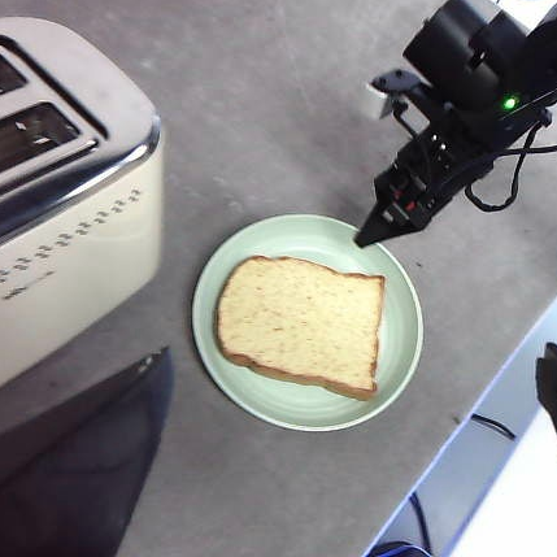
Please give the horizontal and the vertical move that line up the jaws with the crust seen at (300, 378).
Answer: 4.8 cm to the left; 20.4 cm down.
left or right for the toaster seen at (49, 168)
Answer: Left.
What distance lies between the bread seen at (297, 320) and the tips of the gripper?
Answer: 40.5 cm.
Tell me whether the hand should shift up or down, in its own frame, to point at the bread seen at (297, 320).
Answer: Down.
